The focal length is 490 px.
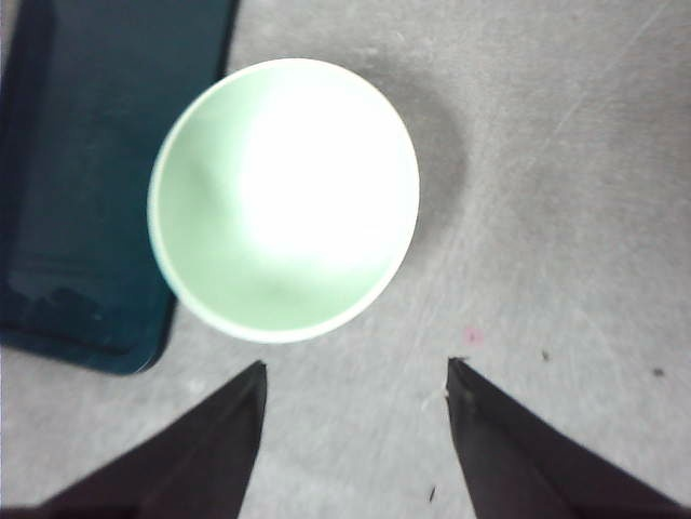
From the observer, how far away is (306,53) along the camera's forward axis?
11.82 inches

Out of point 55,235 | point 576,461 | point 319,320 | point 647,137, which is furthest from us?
point 55,235

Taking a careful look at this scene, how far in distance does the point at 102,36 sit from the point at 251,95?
0.144 metres

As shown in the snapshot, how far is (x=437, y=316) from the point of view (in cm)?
26.9

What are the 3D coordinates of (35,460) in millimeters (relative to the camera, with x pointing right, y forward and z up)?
(-203, 310, -128)

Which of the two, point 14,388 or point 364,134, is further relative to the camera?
point 14,388

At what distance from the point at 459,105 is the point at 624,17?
97 millimetres

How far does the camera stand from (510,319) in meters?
0.260

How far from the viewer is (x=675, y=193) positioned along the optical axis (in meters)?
0.249

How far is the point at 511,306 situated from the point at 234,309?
5.70 inches

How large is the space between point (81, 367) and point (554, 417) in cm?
27.4

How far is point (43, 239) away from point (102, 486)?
0.301 metres

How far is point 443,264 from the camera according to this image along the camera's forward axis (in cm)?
27.1

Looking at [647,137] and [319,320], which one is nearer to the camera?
[319,320]

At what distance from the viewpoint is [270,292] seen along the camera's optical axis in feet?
0.903

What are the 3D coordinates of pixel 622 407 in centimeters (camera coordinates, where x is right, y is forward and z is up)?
(13.4, 24.5, -7.4)

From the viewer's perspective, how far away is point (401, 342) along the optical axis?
272mm

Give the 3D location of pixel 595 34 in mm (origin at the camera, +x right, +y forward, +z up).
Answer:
(130, 265, 121)

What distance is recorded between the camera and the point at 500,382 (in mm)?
258

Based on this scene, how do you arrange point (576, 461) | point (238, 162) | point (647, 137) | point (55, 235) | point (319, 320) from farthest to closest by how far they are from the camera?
point (55, 235)
point (238, 162)
point (647, 137)
point (319, 320)
point (576, 461)

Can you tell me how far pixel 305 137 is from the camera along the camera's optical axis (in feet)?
0.966

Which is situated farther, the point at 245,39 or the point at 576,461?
the point at 245,39

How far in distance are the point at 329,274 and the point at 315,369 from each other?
0.055 metres
